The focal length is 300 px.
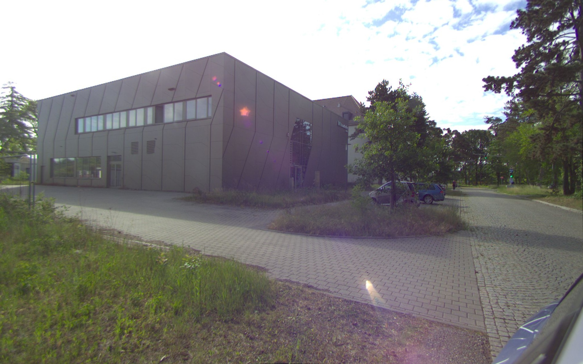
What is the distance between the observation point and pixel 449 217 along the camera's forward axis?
1028 centimetres

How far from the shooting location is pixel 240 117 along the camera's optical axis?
23.3 meters

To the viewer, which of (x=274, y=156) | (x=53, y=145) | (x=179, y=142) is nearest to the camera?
(x=179, y=142)

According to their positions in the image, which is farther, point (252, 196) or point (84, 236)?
point (252, 196)

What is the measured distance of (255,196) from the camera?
15453mm

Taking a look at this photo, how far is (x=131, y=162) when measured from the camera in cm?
2699

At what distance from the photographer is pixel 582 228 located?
10241 millimetres

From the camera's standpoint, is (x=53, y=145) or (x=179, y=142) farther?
(x=53, y=145)

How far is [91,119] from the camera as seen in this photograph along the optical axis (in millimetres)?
32059

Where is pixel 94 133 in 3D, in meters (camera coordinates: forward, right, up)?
(29.98, -19.18, 4.30)

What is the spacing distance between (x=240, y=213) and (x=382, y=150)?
619 centimetres

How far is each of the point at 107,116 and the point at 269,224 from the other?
28.0 m

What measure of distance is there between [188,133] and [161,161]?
3.80m

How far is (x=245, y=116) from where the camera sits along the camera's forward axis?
78.3ft

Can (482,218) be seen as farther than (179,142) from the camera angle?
No

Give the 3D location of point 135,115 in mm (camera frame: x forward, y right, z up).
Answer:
(27718, -13958, 5625)

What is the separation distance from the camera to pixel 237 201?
15546 millimetres

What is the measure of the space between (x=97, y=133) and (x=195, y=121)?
13.6m

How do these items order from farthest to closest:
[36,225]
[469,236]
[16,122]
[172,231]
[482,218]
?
1. [16,122]
2. [482,218]
3. [469,236]
4. [172,231]
5. [36,225]

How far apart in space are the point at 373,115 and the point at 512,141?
1236 inches

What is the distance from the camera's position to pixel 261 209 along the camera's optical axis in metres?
13.5

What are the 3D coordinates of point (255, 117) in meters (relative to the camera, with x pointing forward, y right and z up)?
(25.04, -2.63, 4.89)

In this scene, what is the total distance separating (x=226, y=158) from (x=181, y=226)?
531 inches
